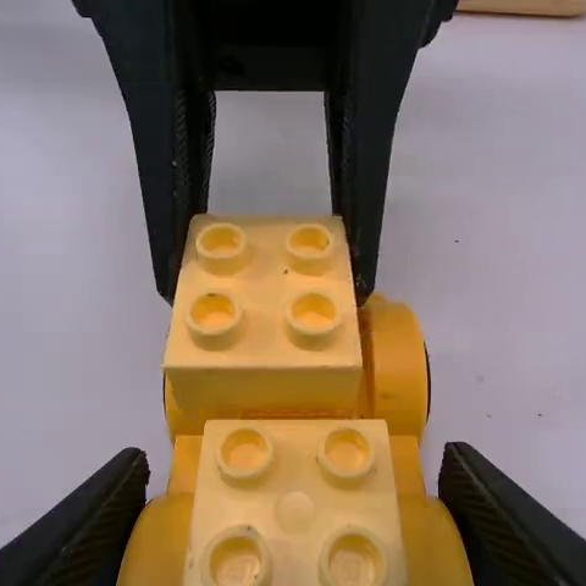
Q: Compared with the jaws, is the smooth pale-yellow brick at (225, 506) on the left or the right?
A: left
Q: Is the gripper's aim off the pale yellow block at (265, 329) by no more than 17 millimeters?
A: nope
